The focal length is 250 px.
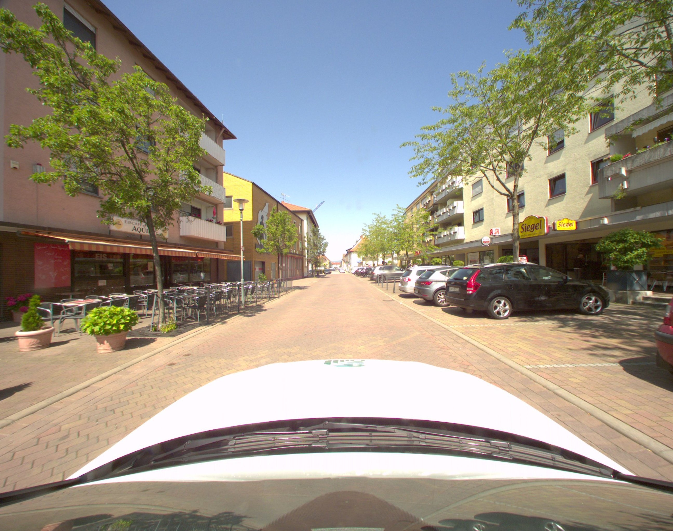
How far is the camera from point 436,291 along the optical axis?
30.9 ft

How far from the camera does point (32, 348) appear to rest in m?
4.88

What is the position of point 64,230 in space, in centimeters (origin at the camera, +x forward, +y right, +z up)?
(854, -937, 111)

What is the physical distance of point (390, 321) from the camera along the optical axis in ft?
23.5

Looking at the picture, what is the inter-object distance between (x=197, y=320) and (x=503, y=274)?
29.9ft

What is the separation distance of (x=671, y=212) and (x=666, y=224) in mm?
2764

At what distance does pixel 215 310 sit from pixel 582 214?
18.7m

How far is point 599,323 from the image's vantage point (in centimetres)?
601

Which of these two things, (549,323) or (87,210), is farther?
(87,210)

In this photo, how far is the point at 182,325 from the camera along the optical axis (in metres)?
7.03

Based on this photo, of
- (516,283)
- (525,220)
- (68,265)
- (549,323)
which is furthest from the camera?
(525,220)

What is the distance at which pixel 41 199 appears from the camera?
8561 millimetres

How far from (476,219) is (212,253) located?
23271 mm

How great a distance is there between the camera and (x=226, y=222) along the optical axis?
24.8m

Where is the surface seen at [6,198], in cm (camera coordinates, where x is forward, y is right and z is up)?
(774, -1028, 197)

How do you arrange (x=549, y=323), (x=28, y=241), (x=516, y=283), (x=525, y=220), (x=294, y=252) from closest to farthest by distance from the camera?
(x=549, y=323) → (x=516, y=283) → (x=28, y=241) → (x=525, y=220) → (x=294, y=252)

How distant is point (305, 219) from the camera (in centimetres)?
4470

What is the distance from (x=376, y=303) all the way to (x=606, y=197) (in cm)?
1105

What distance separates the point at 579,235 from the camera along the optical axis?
45.2ft

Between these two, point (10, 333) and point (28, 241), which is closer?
point (10, 333)

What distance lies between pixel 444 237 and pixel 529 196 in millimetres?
12883

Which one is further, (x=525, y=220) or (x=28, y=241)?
(x=525, y=220)

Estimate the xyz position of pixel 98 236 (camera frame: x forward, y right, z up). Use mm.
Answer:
(9572, -9235, 1024)
